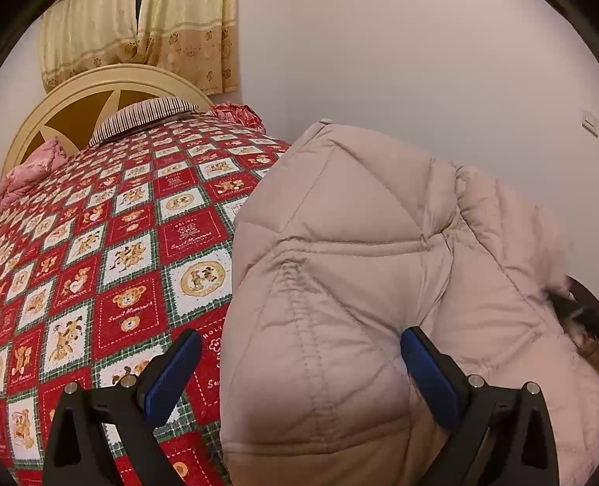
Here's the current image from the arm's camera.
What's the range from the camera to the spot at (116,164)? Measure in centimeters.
About 57.3 cm
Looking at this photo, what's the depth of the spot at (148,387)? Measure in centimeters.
About 5.7 cm
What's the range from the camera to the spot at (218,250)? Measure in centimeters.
About 27.3 cm
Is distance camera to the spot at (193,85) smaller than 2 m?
Yes
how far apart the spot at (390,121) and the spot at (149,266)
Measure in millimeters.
About 1310 mm
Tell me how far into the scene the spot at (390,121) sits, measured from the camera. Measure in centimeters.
About 113.2 cm
